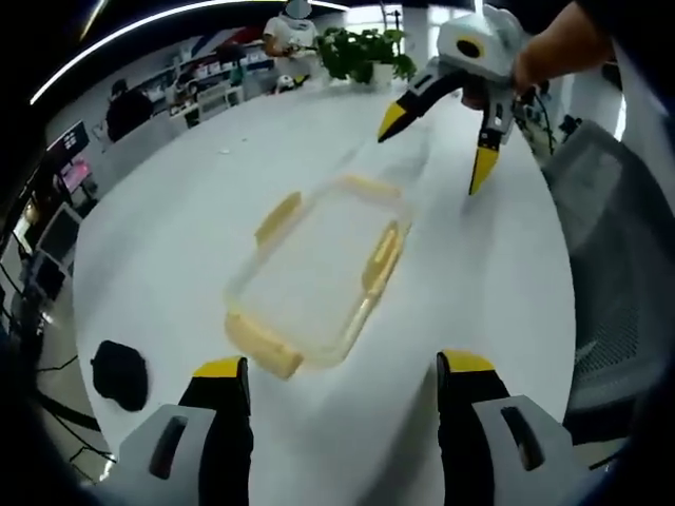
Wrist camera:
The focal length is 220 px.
est. distance the spot at pixel (329, 388) to the container at (316, 279):
3.3 inches
est. distance the spot at pixel (345, 78) to the spot at pixel (187, 92):
161.6 inches
est. distance the spot at pixel (344, 215) to the spot at pixel (311, 410):
6.8 inches
est. distance the spot at pixel (354, 268) to the spot at pixel (478, 347):
4.5 inches
